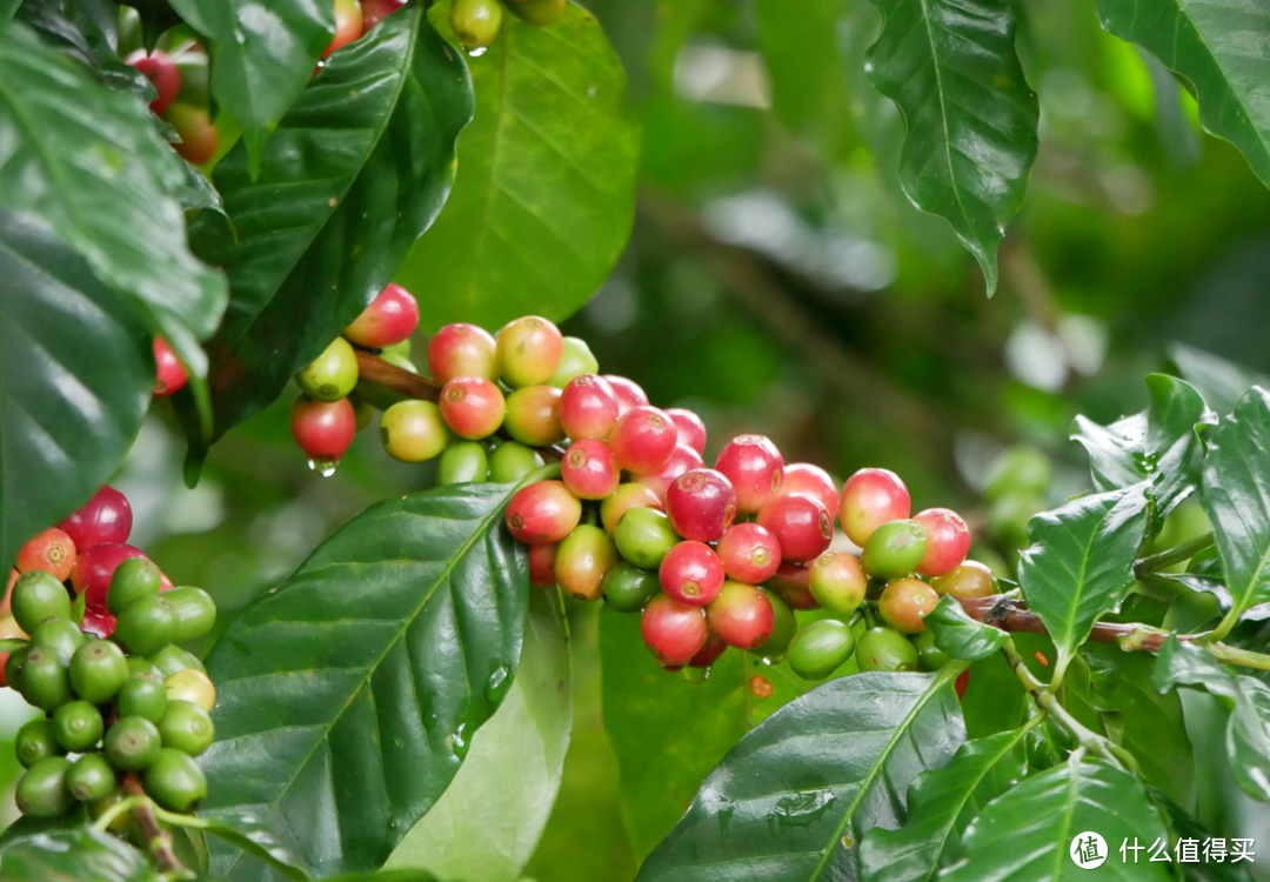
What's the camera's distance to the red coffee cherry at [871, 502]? 34.5 centimeters
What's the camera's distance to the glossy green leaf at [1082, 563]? 32.5 centimeters
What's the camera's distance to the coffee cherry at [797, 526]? 33.9 centimeters
